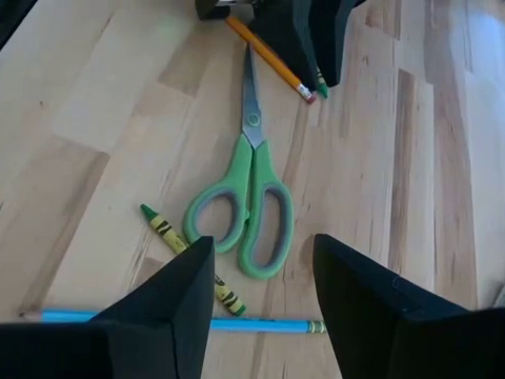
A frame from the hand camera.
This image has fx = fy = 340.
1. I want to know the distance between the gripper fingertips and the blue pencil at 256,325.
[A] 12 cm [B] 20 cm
A
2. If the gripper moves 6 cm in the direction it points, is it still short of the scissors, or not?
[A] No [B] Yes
B
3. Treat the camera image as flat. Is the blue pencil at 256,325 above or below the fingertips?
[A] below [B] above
A
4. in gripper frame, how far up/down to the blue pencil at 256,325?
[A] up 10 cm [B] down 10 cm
B
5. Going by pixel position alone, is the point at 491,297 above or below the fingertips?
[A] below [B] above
A
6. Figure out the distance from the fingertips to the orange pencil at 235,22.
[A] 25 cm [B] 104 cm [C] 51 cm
A
